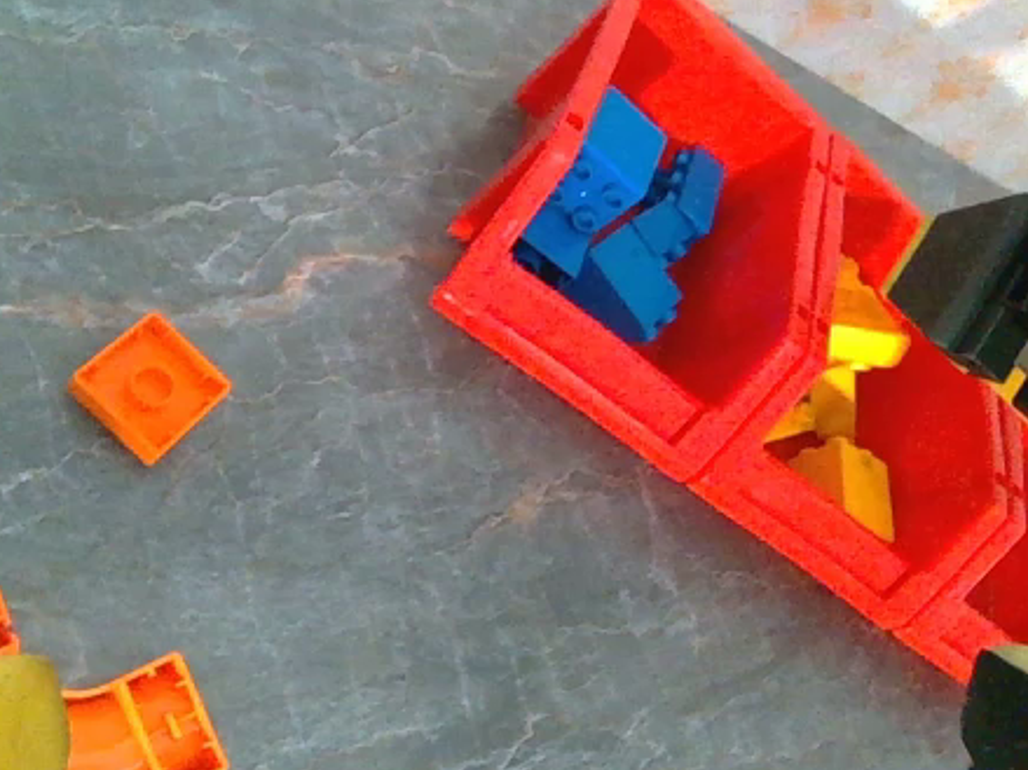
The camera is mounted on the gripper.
Operator: How wide is the orange lego at 146,385 from the gripper's point of view, in centimeters?
Robot: It's about 3.3 cm across.
